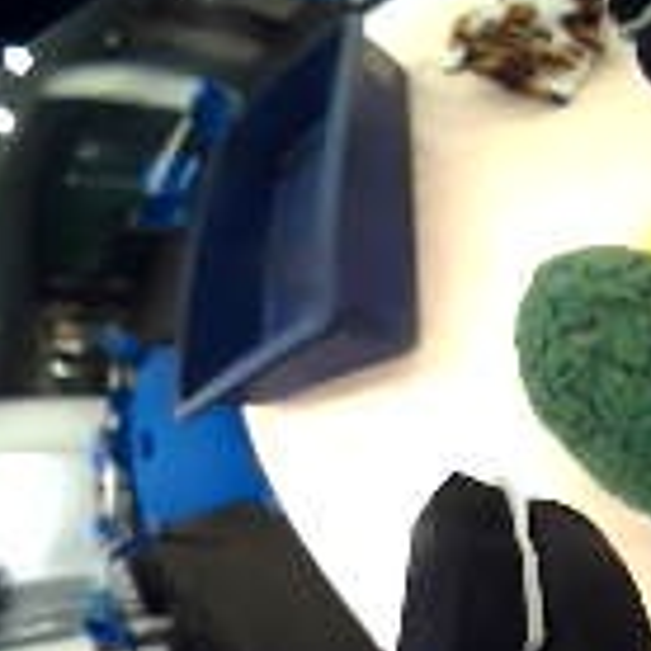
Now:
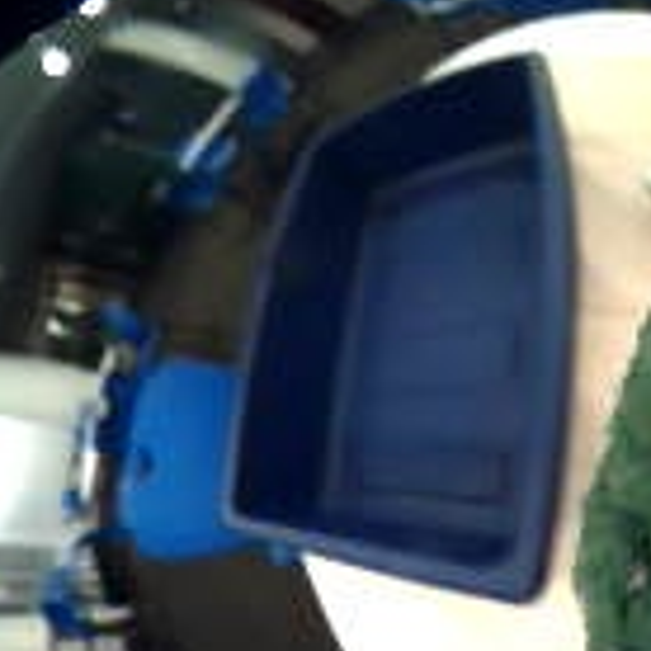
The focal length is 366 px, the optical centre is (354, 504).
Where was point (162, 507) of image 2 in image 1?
[169, 488]
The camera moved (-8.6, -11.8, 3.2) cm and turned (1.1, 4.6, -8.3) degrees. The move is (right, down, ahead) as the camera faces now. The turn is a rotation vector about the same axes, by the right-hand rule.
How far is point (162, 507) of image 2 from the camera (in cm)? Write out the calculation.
Match in image 1: (169, 488)
Lens distortion: too large to triangulate
Depth ~ 73.8 cm
